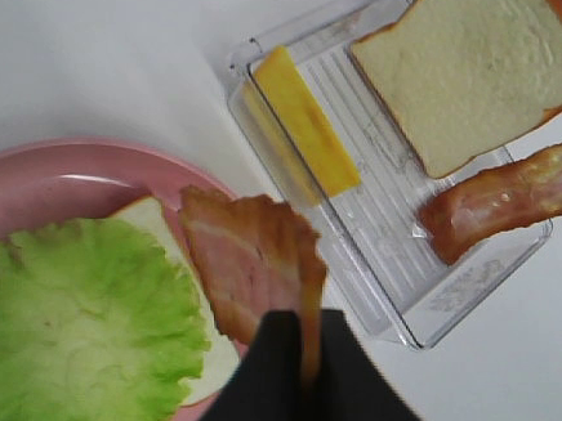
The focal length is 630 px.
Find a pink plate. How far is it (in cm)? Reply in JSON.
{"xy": [31, 186], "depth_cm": 31.3}
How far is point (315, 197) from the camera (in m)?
0.348
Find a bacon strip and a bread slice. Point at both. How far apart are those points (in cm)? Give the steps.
Bacon strip: pixel (552, 184), depth ≈ 39.0 cm
Bread slice: pixel (489, 53), depth ≈ 35.8 cm
Difference across the image ≈ 8.8 cm
Depth difference = 39.0 - 35.8 = 3.2 cm
Distance = √(difference across the image² + depth difference²) = √(8.8² + 3.2²) = 9.4 cm
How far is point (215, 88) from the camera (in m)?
0.385
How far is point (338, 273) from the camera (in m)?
0.379
